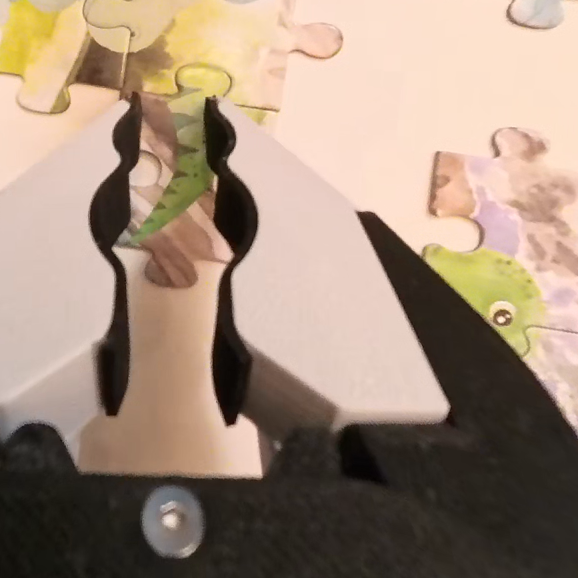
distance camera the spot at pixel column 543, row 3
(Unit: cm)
roughly 16.0 cm
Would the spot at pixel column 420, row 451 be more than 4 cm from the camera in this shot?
yes
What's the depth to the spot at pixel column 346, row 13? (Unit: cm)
roughly 15.1 cm
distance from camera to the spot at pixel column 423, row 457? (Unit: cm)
roughly 7.0 cm
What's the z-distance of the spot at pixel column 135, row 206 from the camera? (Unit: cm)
roughly 15.1 cm
